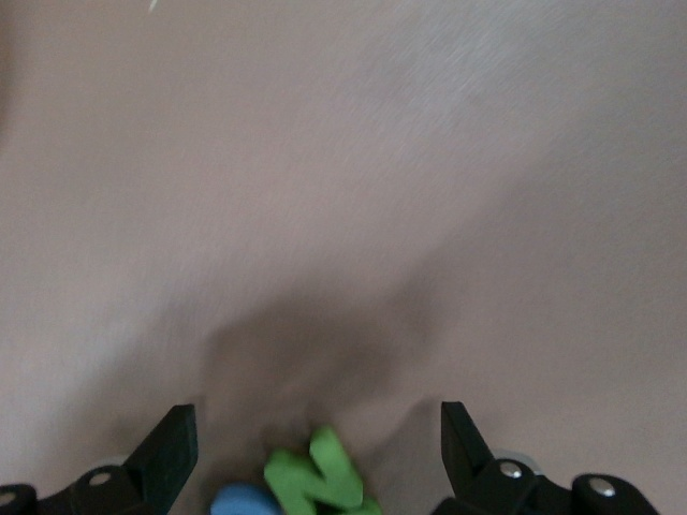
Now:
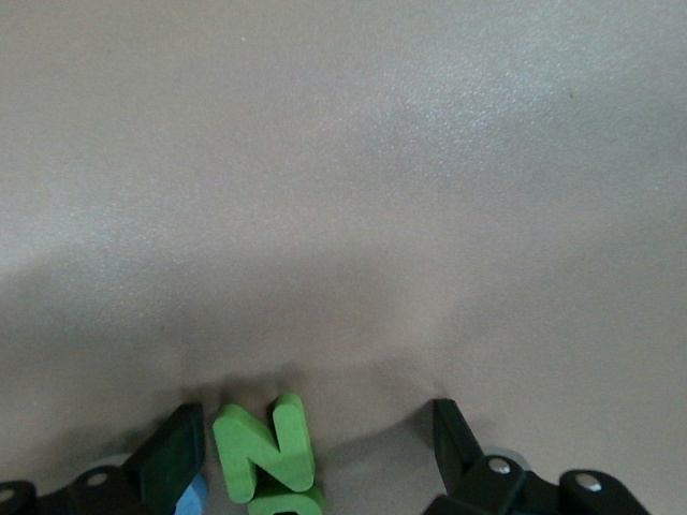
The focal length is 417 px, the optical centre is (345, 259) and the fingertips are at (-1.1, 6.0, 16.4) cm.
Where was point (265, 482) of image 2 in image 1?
[323, 509]
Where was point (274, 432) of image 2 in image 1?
[316, 465]
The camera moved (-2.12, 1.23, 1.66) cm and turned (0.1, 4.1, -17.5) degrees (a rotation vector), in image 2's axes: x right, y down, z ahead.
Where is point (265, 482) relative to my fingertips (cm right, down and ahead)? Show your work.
In image 1: (323, 509)
Lens distortion: small
Without the rotation = (323, 509) rotated by (-0.1, -4.1, 17.5) degrees = (218, 490)
Shift in x = 218 - 265 = -47 px
Pixels from centre = 218 - 345 = -127 px
Depth = (focal length * move right - pixels from centre * move ahead) / shift = (417 * (-2.12) - (-127) * 1.66) / (-47) = (-884.04 - (-210.82)) / (-47) = -673.22 / (-47) = 14.3 cm
Right of the camera = (x - centre x) * depth / focal length = (265 - 345) * 14.3 / 417 = -2.7 cm
Down from the camera = (y - centre y) * depth / focal length = (482 - 259) * 14.3 / 417 = 7.6 cm
From the fingertips = (right, down, depth) - fingertips = (-2.7, 7.6, 14.3) - (-1.1, 6.0, 16.4) = (-1.6, 1.6, -2.1) cm
Between the fingers? maybe
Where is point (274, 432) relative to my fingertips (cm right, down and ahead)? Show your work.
In image 1: (316, 465)
Lens distortion: small
Without the rotation = (316, 465) rotated by (-0.1, -4.1, 17.5) degrees = (224, 445)
Shift in x = 224 - 274 = -50 px
Pixels from centre = 224 - 345 = -121 px
Depth = (focal length * move right - pixels from centre * move ahead) / shift = (417 * (-2.12) - (-121) * 1.66) / (-50) = (-884.04 - (-200.86)) / (-50) = -683.18 / (-50) = 13.7 cm
Right of the camera = (x - centre x) * depth / focal length = (274 - 345) * 13.7 / 417 = -2.3 cm
Down from the camera = (y - centre y) * depth / focal length = (432 - 259) * 13.7 / 417 = 5.7 cm
From the fingertips = (right, down, depth) - fingertips = (-2.3, 5.7, 13.7) - (-1.1, 6.0, 16.4) = (-1.2, -0.3, -2.7) cm
Between the fingers? maybe
